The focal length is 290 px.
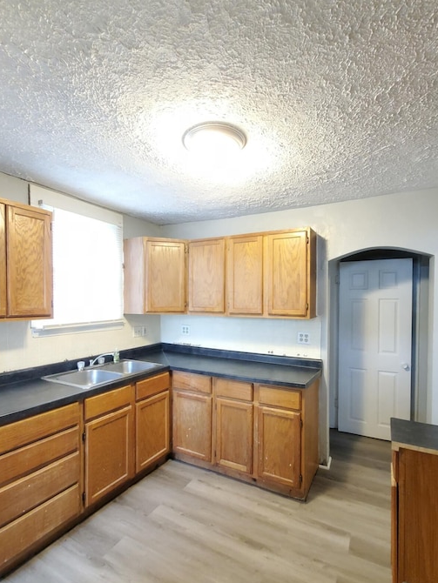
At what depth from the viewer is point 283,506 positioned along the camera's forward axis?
216 cm

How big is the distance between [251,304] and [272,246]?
0.57m

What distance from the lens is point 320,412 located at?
8.93 ft

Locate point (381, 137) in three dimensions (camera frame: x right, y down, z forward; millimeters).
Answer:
(916, -858, 1600)

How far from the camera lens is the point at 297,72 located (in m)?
1.16

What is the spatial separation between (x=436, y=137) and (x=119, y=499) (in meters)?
3.27

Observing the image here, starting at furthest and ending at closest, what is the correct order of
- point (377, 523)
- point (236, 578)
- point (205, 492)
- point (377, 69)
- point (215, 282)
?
point (215, 282) → point (205, 492) → point (377, 523) → point (236, 578) → point (377, 69)

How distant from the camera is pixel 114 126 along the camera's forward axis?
5.17ft

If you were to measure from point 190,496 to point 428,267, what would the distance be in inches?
124

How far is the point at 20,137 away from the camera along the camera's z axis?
1730mm

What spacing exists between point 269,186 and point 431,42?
1.38 meters

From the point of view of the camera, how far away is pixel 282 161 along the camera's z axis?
1.90 meters

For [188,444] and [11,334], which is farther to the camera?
[188,444]

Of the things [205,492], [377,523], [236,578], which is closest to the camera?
[236,578]

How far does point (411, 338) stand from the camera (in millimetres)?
3017

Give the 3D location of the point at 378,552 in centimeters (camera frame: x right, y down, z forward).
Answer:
(100, 163, 173)

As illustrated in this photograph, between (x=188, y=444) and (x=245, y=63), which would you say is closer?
(x=245, y=63)

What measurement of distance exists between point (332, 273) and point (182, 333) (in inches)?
74.5

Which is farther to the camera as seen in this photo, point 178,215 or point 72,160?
point 178,215

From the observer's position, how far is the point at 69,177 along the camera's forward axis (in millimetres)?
2290

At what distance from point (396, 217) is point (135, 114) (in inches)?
86.6

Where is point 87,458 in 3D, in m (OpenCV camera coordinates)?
(-0.92, 1.18, 2.07)

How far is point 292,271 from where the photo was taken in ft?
8.24
